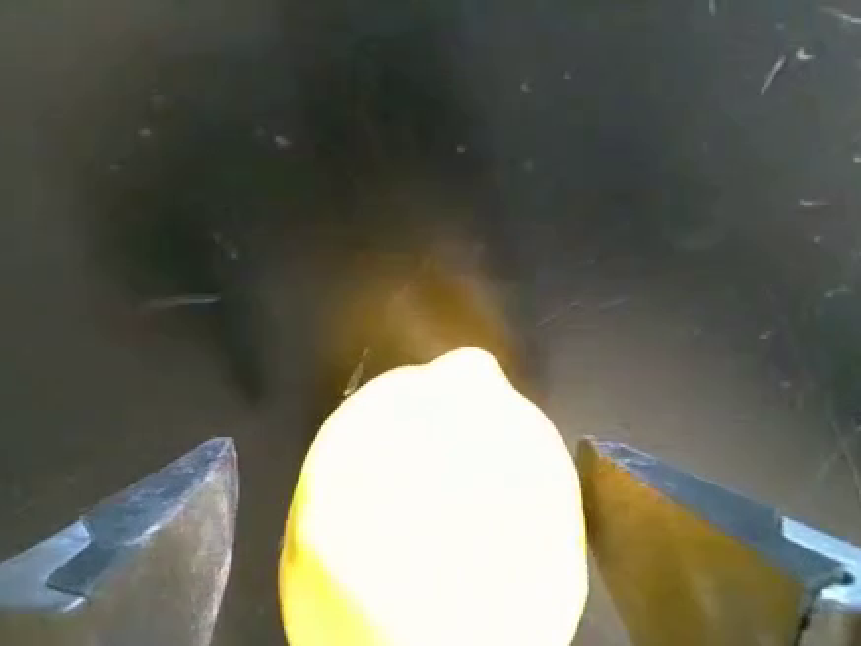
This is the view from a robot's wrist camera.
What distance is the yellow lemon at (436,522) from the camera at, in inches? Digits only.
3.8

